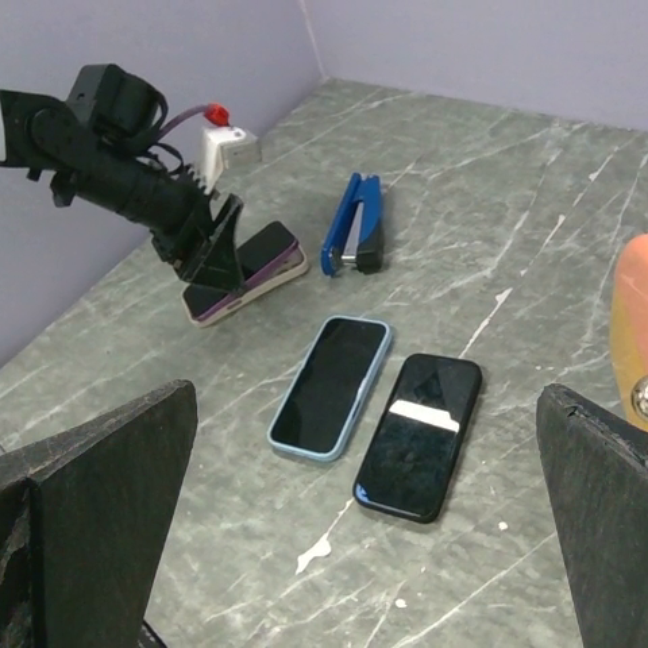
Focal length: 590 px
<question>What's the real length of the phone near (423, 425), longest dimension? [inches] Answer in JSON.</question>
<answer>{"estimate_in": 5.9}</answer>
<question>How broad is the phone near (423, 425)? [inches] Answer in JSON.</question>
<answer>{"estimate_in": 3.0}</answer>
<question>what depth is the phone near (423, 425) at
[inches] Answer in JSON.</question>
<answer>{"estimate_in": 19.9}</answer>
